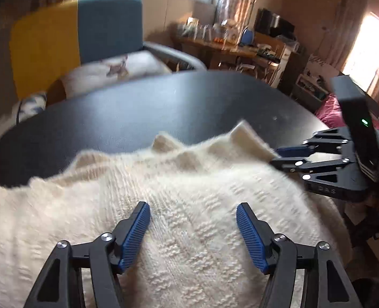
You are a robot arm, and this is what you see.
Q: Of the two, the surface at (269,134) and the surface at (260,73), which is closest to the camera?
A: the surface at (269,134)
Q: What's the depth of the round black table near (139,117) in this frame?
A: approximately 274 millimetres
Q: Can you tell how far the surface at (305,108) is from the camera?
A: approximately 2006 millimetres
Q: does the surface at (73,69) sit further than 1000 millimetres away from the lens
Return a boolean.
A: false
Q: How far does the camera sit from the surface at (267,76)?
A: approximately 1484 millimetres
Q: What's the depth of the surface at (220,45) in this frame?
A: approximately 1057 millimetres
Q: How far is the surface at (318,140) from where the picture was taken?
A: approximately 175 millimetres
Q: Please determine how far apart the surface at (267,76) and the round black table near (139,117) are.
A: approximately 1714 millimetres
